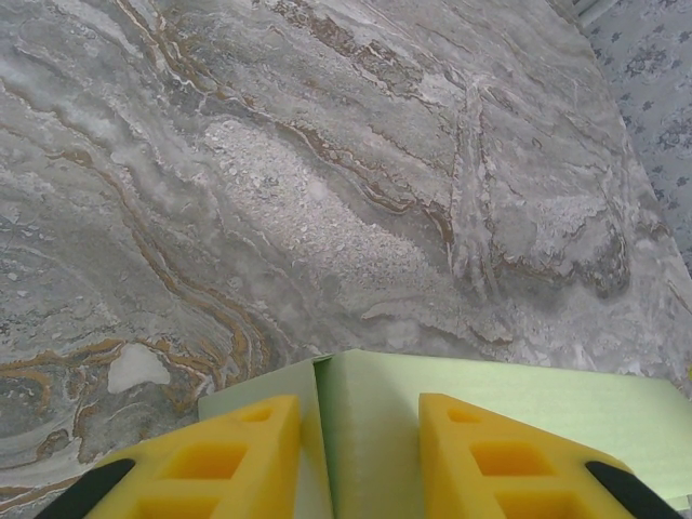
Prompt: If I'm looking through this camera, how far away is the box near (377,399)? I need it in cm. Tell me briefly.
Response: From the viewpoint of this photo, the box near (377,399) is 9.3 centimeters away.

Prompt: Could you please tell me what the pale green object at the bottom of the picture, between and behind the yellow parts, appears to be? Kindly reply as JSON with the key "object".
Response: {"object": "box"}

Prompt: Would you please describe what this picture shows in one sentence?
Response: Two yellow gripper fingers with dark tips are positioned at a pale green box on a grey, marble-patterned surface with brown veins, with a floral-patterned area in the top right corner.

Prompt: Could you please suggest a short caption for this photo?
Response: Gripper over a pale green box

